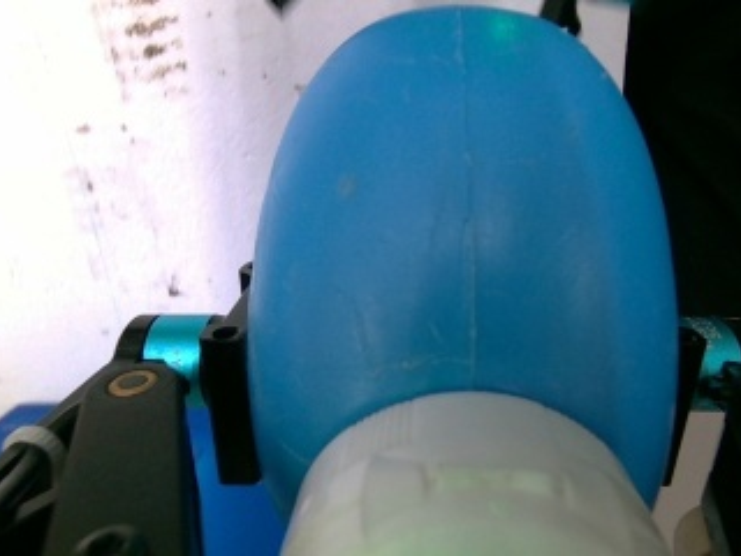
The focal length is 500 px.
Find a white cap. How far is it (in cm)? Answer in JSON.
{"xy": [468, 473], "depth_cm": 5.3}
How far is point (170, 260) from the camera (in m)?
0.30
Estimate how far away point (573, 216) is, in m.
0.07
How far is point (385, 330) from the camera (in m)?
0.07
